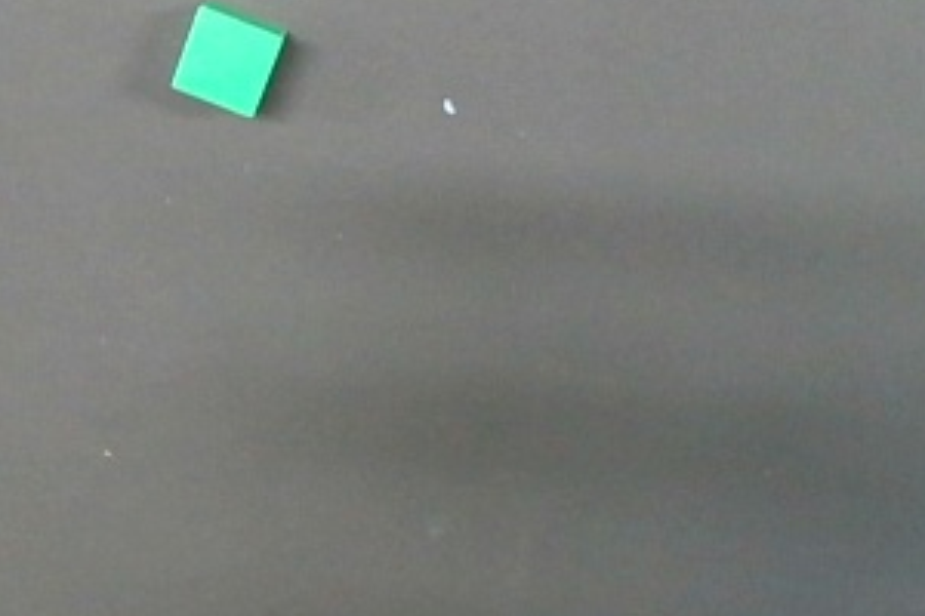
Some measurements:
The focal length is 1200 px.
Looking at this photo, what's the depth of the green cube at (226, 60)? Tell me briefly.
The estimated depth of the green cube at (226, 60) from the camera is 48.4 cm.
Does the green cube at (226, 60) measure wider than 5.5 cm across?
No
